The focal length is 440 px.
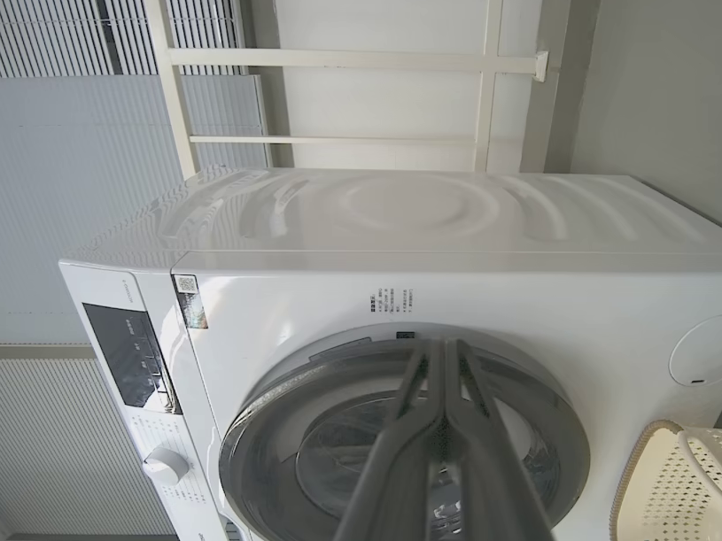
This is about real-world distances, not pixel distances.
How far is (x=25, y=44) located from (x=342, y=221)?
1221 millimetres

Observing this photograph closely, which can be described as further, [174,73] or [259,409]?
[174,73]

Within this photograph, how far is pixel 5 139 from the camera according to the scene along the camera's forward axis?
4.518 feet

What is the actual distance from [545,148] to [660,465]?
0.818 metres

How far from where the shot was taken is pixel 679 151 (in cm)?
64.3

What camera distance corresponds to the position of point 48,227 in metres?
1.490

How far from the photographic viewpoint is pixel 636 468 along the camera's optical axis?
0.534 m

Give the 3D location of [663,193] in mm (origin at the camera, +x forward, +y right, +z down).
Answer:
(681, 524, -135)

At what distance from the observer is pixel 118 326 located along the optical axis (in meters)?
0.517

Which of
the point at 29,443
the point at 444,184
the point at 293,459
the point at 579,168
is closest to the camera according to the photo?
the point at 293,459

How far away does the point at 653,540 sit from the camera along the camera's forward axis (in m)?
0.552

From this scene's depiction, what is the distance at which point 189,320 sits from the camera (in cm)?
49.4

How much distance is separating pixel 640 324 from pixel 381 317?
11.35 inches

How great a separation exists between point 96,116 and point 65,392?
1.110m

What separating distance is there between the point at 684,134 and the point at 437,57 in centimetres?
62.6

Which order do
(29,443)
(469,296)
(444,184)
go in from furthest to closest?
(29,443), (444,184), (469,296)

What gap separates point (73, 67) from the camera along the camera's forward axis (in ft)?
4.151

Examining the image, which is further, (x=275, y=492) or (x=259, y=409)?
(x=275, y=492)

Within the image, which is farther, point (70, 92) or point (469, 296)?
point (70, 92)

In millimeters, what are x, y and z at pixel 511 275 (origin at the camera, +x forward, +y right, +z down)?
(427, 154, 5)

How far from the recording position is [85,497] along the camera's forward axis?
2106 mm

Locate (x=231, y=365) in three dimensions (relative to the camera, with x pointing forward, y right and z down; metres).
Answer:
(0.513, -0.142, 0.107)

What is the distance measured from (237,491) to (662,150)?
844 mm
